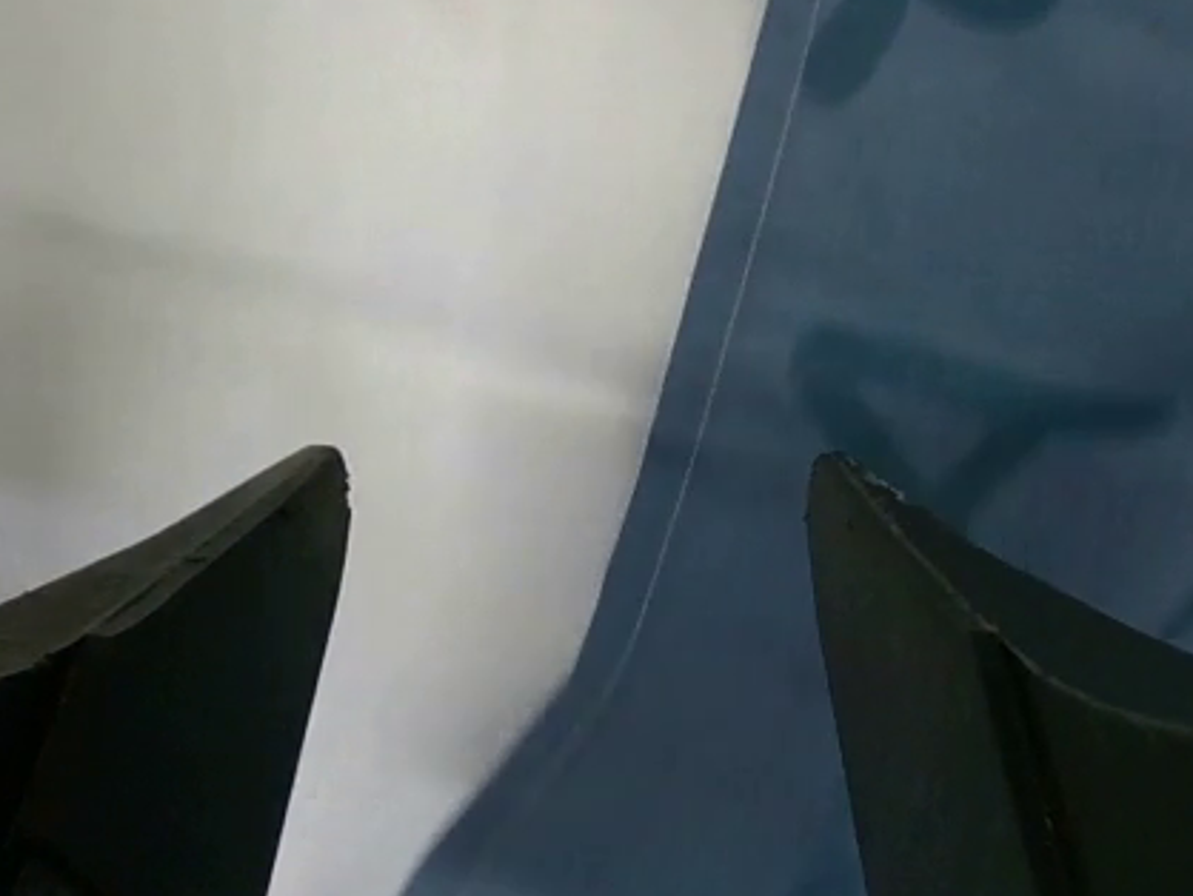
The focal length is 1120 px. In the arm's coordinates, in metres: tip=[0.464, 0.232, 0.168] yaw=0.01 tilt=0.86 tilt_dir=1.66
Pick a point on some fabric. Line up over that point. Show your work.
Fabric: at (1108, 329)
Going straight down, the gripper lands at: (620, 429)
Error right in the image ≈ 0.091 m
Error up in the image ≈ 0.019 m
Image right, in the arm's axes = (cos(yaw), sin(yaw)) = (cos(0.01), sin(0.01)) = (1.000, 0.010)
Image up, in the arm's axes = (-sin(yaw), cos(yaw)) = (-0.010, 1.000)
Move = error right × image right + error up × image up = 0.091 × (1.000, 0.010) + 0.019 × (-0.010, 1.000) = (0.091, 0.020) m
Goal = tip + move = (0.464, 0.232) + (0.091, 0.020) = (0.555, 0.252) m
Length of the move = √(0.091² + 0.020²) = 0.093 m
Lined up already (within 0.02 m)? 0.093 ≥ 0.02, so no
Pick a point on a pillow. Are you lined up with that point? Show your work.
Pillow: at (232, 198)
Going straight down, the gripper lands at: (620, 429)
Error right in the image ≈ -0.076 m
Error up in the image ≈ 0.045 m
Image right, in the arm's axes = (cos(yaw), sin(yaw)) = (cos(0.01), sin(0.01)) = (1.000, 0.010)
Image up, in the arm's axes = (-sin(yaw), cos(yaw)) = (-0.010, 1.000)
Move = error right × image right + error up × image up = -0.076 × (1.000, 0.010) + 0.045 × (-0.010, 1.000) = (-0.076, 0.044) m
Goal = tip + move = (0.464, 0.232) + (-0.076, 0.044) = (0.388, 0.276) m
Length of the move = √((-0.076)² + 0.044²) = 0.088 m
Lined up (within 0.02 m)? 0.088 ≥ 0.02, so no
